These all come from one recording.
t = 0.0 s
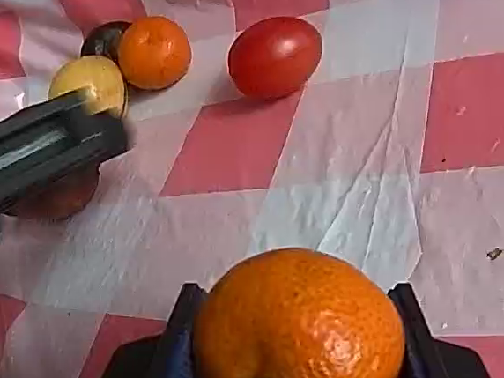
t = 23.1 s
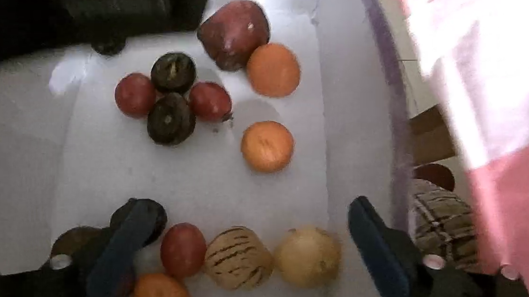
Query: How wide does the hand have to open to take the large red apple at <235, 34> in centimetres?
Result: 6.1 centimetres.
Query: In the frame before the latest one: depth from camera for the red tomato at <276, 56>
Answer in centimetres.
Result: 21.3 centimetres.
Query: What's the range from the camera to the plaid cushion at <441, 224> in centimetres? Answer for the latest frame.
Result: 28.1 centimetres.
